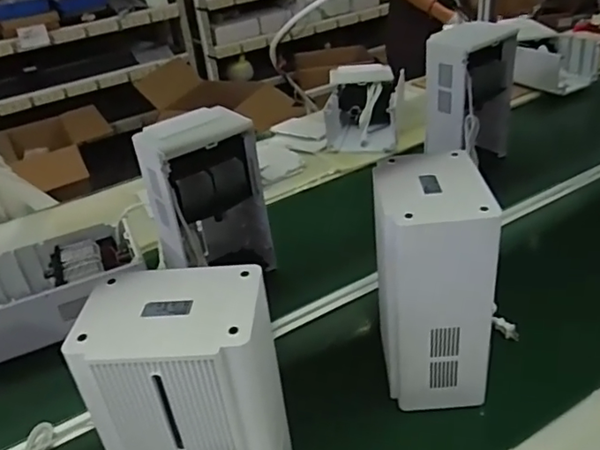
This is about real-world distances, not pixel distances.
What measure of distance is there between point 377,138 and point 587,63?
31.11 inches

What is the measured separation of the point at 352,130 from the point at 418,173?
92.4 centimetres

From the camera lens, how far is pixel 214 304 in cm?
60.0

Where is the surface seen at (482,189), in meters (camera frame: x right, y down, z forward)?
(0.240, -0.047, 0.743)

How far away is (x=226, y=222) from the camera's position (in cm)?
127.7

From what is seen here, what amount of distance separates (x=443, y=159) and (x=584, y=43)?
136.2 centimetres

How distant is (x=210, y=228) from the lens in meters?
1.285

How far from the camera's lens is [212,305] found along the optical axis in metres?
0.598

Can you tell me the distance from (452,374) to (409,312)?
14.0cm

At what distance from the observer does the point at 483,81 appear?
1.425 meters

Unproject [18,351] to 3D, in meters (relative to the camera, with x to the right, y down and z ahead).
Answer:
(-0.529, 0.238, 1.058)

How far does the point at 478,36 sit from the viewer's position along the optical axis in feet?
4.153

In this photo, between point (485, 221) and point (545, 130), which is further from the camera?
point (545, 130)

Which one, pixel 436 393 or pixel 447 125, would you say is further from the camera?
pixel 447 125

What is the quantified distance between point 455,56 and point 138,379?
1.049 metres

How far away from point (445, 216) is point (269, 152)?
3.248 feet

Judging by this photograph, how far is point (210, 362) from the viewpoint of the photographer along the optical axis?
0.553 metres

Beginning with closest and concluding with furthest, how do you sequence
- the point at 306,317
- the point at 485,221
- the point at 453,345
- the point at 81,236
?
the point at 485,221, the point at 453,345, the point at 306,317, the point at 81,236

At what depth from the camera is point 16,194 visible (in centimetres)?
161.8

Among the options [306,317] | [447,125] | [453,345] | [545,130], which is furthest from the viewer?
[545,130]

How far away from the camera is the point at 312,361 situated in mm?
1003

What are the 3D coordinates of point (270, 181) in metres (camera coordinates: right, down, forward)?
(-0.081, -0.120, 1.548)
